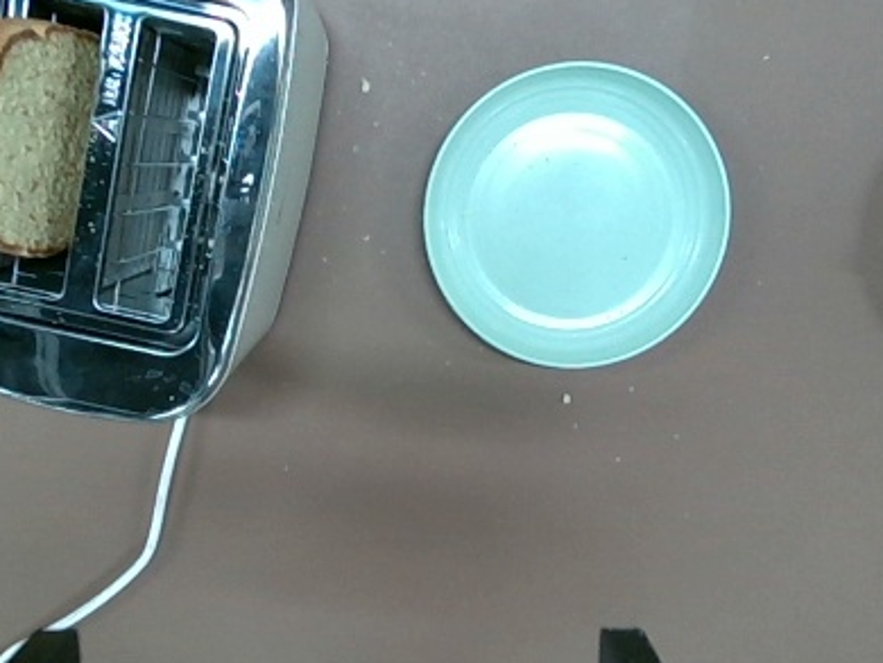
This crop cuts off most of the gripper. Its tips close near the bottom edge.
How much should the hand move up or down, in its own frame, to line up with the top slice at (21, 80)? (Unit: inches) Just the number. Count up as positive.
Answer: 5.7
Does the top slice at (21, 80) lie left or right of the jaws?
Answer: left
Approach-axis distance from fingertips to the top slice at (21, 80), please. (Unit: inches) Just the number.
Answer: 8.7
